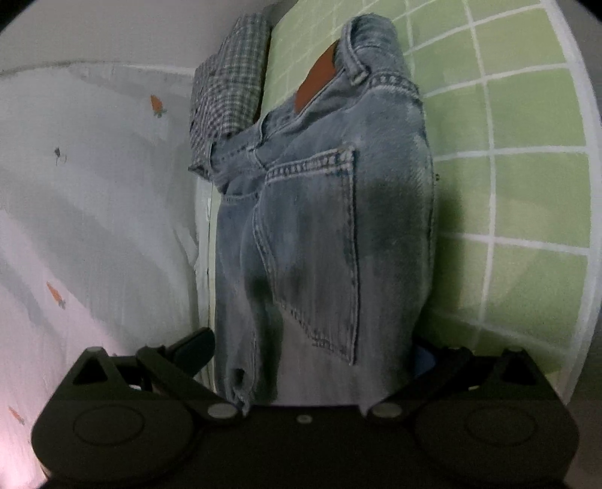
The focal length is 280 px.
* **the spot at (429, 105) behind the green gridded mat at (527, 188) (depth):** 41mm
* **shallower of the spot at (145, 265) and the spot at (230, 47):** The spot at (230, 47)
